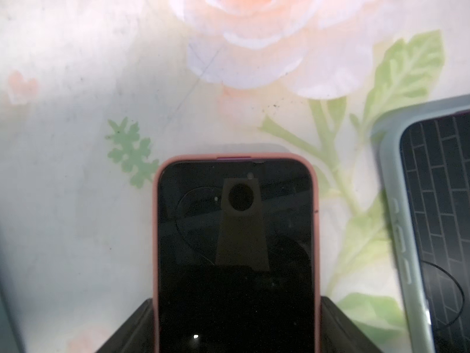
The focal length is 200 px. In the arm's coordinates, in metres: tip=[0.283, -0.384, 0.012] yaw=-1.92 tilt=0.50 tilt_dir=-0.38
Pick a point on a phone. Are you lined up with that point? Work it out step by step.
Phone: at (237, 298)
Going straight down, the gripper lands at: (236, 300)
Gap right in the picture ≈ 0.001 m
Gap up in the picture ≈ 0.007 m
Picture right, in the arm's axes = (cos(yaw), sin(yaw)) = (cos(-1.92), sin(-1.92)) = (-0.342, -0.940)
Picture up, in the arm's axes = (-sin(yaw), cos(yaw)) = (0.940, -0.342)
Move = gap right · picture right + gap up · picture up = 0.001 · (-0.342, -0.940) + 0.007 · (0.940, -0.342) = (0.006, -0.003) m
Target = tip + move = (0.283, -0.384) + (0.006, -0.003) = (0.289, -0.387) m
Distance to move = √(0.006² + (-0.003)²) = 0.007 m
Lined up (within 0.02 m)? 0.007 < 0.02, so yes
